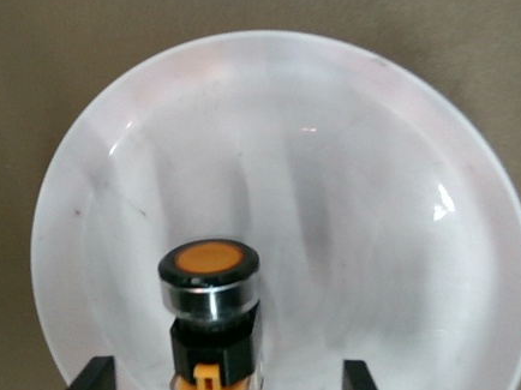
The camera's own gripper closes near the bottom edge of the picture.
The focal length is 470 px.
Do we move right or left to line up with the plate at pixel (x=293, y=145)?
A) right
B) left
A
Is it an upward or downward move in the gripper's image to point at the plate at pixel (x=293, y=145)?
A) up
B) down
A
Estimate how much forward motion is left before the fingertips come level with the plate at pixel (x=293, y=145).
10 millimeters
